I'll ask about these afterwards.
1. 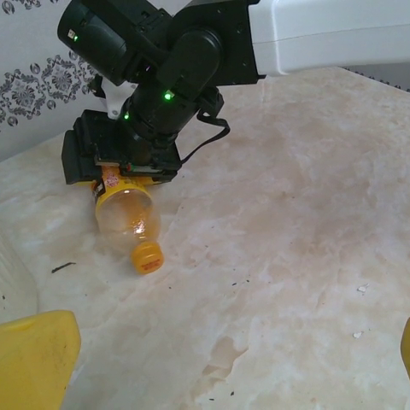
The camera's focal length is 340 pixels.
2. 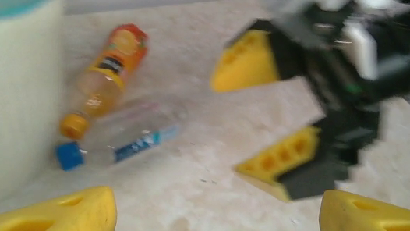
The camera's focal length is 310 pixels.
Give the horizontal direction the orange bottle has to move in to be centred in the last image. Right.
